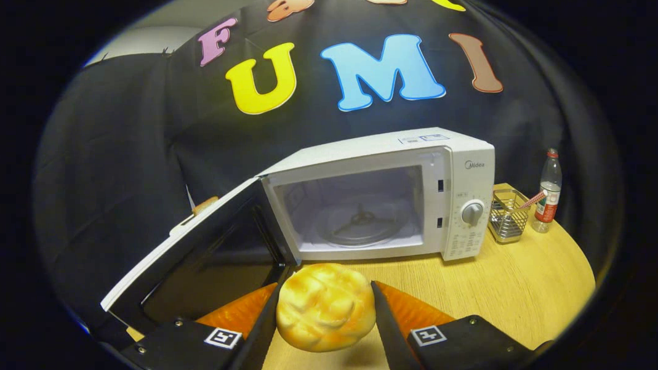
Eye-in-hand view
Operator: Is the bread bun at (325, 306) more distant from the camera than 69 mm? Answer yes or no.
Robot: Yes
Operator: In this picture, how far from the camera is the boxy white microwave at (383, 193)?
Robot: 55.9 cm
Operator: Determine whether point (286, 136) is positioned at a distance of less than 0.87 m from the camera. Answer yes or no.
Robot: Yes
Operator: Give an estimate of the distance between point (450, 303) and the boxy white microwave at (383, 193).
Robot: 39.0 cm
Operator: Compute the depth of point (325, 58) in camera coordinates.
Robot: 55.7 cm
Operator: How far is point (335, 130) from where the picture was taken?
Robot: 65.0 cm
